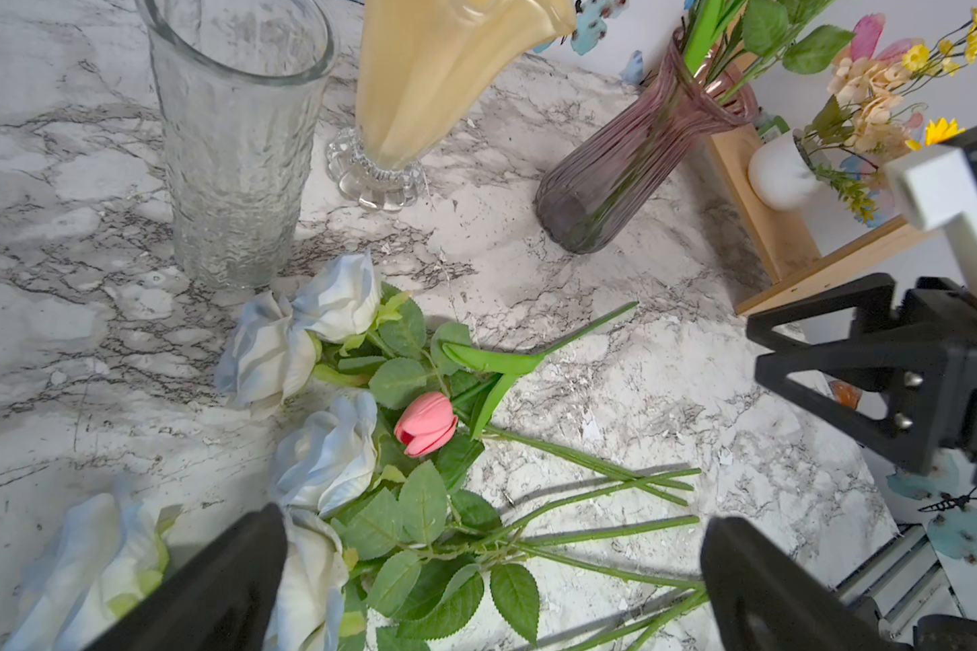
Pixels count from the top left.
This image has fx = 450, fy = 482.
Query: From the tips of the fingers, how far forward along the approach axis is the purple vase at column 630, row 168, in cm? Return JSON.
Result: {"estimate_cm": 34.9}
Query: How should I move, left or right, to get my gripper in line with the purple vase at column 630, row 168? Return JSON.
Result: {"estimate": "right"}
